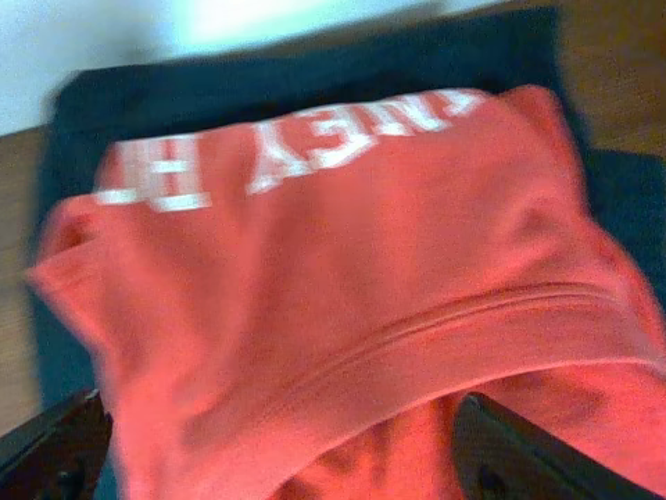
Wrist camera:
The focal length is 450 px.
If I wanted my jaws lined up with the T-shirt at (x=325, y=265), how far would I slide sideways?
Estimate: 1.6 cm to the right.
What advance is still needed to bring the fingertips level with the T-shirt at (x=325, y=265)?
6.9 cm from the fingertips.
